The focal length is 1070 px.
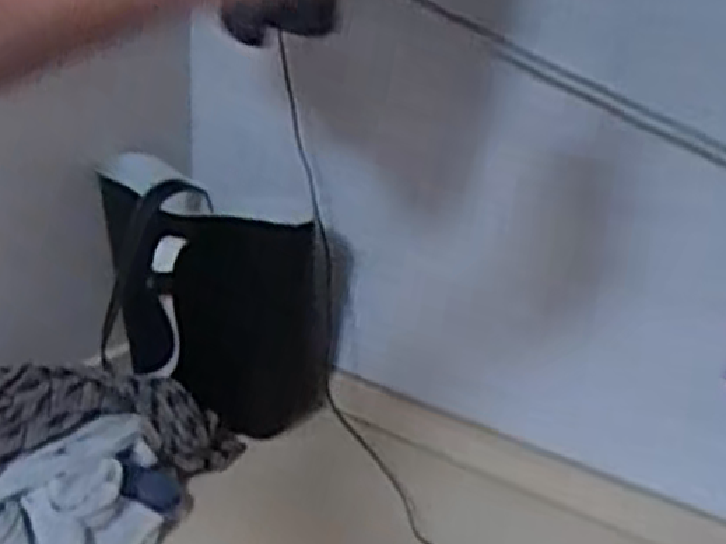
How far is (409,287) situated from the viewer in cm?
120.2

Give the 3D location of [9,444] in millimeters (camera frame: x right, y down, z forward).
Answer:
(-341, 166, 1033)

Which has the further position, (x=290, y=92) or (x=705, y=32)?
(x=290, y=92)

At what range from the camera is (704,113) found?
33.12 inches

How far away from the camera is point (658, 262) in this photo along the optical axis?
991mm

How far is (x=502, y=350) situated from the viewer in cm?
115.4

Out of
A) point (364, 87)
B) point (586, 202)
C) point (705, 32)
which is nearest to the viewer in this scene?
point (705, 32)

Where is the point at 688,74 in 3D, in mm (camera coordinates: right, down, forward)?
(250, -151, 819)

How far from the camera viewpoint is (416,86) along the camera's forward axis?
1093 mm

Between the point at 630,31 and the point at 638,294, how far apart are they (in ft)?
0.94

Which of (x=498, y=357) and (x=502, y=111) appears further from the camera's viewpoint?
(x=498, y=357)

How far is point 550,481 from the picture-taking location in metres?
1.12

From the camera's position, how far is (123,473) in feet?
3.43

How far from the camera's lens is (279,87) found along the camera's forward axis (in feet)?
3.92

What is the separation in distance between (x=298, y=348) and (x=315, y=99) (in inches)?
10.83

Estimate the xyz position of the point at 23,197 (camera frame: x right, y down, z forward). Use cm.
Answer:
(-42.0, -9.2, 132.8)

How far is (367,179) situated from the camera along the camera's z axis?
1.20 meters

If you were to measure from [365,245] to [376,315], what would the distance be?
8.2cm

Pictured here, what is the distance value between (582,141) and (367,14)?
25.9cm

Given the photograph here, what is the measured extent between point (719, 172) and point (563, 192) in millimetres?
182

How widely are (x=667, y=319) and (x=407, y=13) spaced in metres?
0.39

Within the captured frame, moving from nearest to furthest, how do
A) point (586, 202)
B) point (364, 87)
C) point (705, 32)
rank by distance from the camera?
point (705, 32) → point (586, 202) → point (364, 87)

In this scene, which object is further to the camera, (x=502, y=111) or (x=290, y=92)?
(x=290, y=92)
